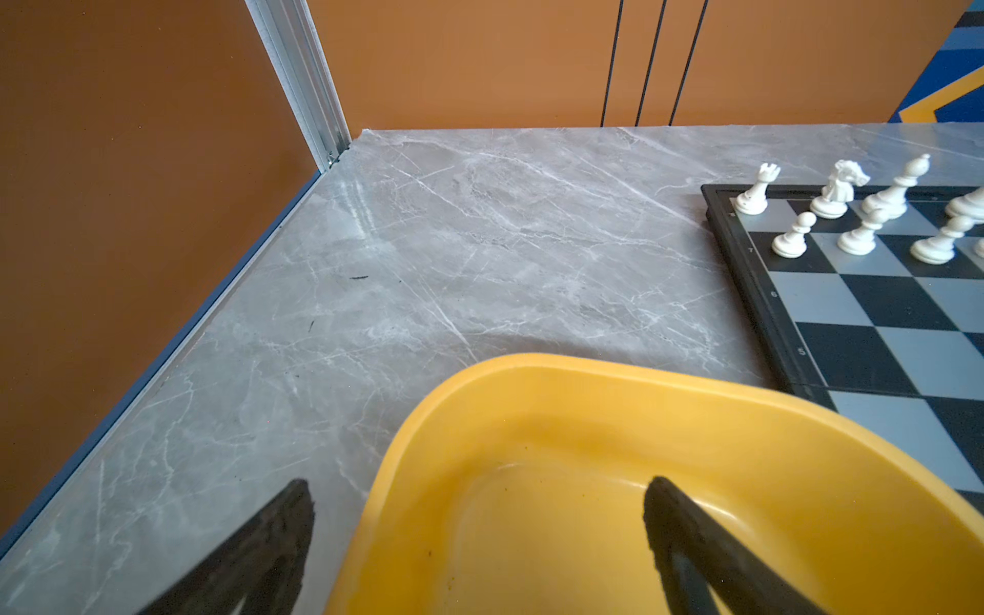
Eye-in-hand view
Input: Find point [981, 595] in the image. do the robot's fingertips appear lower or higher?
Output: Higher
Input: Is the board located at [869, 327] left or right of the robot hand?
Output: Right
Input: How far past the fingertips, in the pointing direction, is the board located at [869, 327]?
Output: 3.4 inches
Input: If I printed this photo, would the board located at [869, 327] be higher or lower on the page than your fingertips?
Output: Higher
